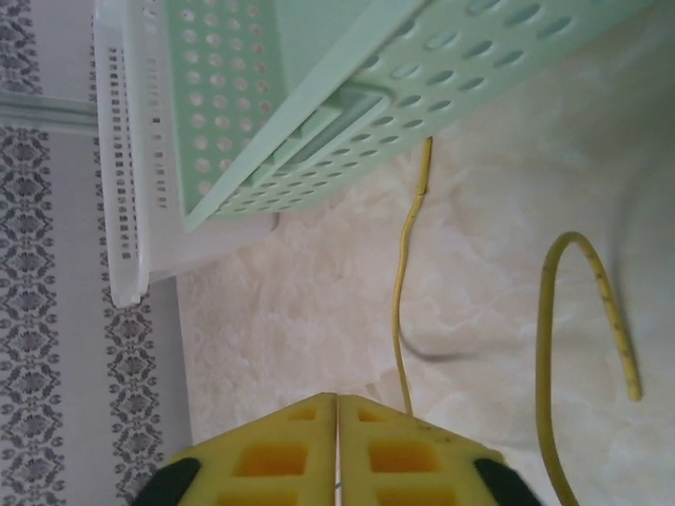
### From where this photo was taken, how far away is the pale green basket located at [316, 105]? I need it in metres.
0.112 m.

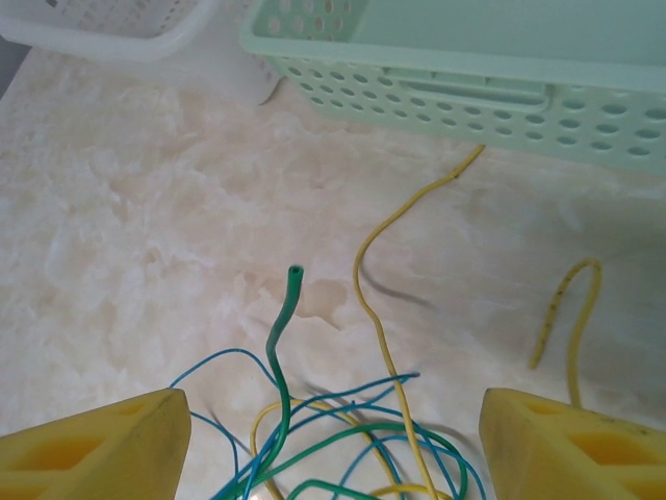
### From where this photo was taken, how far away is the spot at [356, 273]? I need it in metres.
0.243 m.

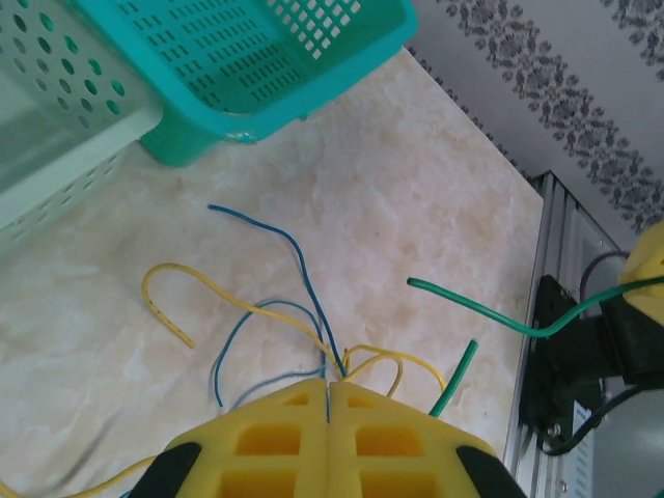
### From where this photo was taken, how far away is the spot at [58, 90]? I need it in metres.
0.230 m.

